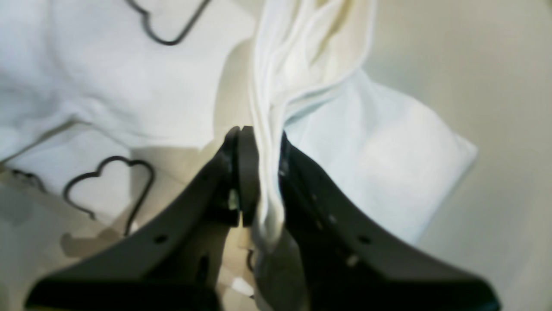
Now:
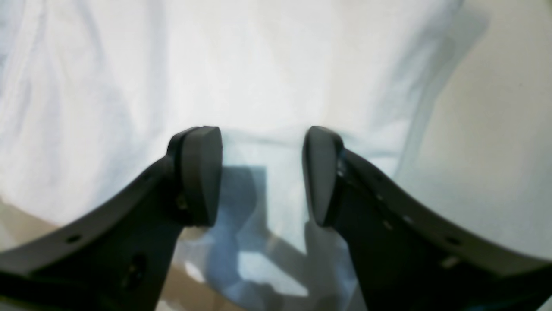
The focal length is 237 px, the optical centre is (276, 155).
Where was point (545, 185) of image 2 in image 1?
[446, 224]
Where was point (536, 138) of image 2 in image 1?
[446, 197]
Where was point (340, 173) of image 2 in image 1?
on the gripper
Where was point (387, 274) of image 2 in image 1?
on the gripper
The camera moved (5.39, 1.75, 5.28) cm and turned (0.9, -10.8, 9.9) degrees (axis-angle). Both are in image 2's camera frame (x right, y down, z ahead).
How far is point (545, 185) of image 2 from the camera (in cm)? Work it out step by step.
In image 1: (446, 224)
Lens distortion: too large to triangulate
Depth ~ 10.9 cm
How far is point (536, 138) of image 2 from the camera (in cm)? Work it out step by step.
In image 1: (446, 197)
Lens distortion: small
Corrected for the turn = (446, 197) rotated by (-0.9, 10.8, -9.9) degrees = (532, 169)
Shift in y = 169 - 138 = 31 px
Pixels from centre = 169 - 155 = 14 px
Depth = (focal length * move down - pixels from centre * move ahead) / shift = (237 * 1.75 - 14 * 5.28) / 31 = (414.75 - 73.92) / 31 = 340.83 / 31 = 11.0 cm
